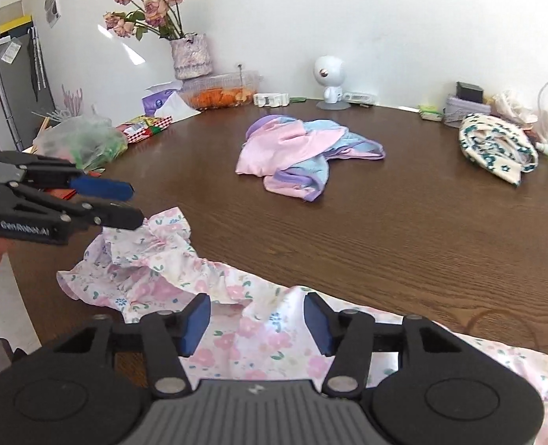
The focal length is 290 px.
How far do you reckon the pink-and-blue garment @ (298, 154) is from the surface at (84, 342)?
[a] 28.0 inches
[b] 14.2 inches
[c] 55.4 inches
b
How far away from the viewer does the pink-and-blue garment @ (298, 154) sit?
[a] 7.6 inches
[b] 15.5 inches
b
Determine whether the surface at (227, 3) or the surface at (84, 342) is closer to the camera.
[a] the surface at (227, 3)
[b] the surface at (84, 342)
b
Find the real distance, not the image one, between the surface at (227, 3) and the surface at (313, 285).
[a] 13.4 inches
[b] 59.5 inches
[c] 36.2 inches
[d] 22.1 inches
c
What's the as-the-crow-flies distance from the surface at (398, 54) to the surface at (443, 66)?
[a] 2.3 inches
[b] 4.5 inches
b
